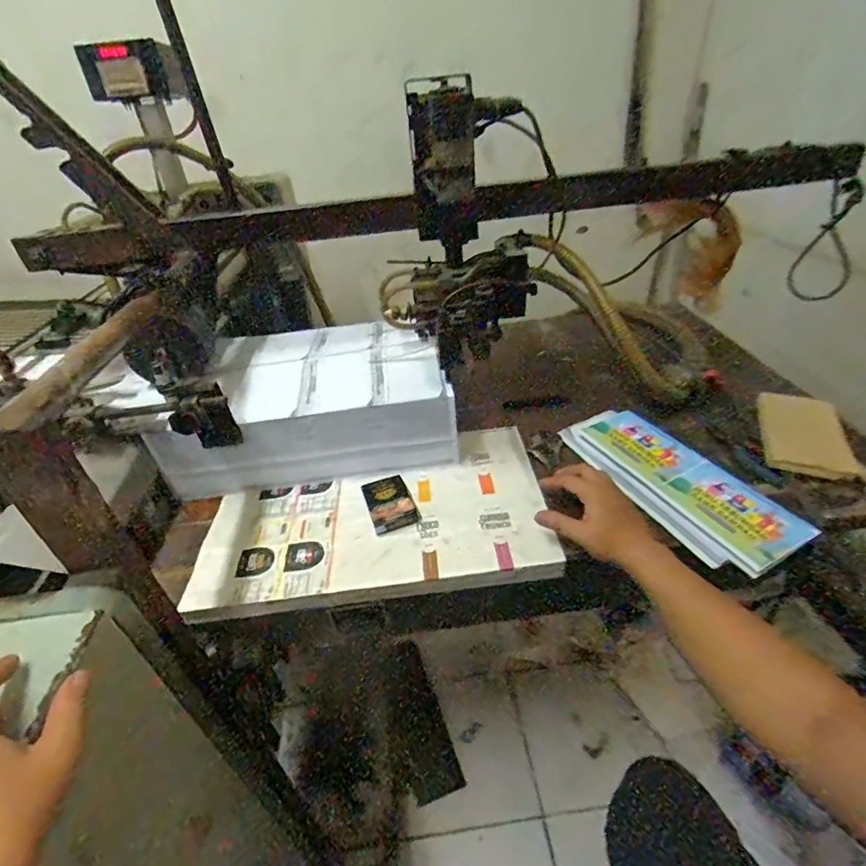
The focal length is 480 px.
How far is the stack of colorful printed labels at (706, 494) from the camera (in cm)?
69.0
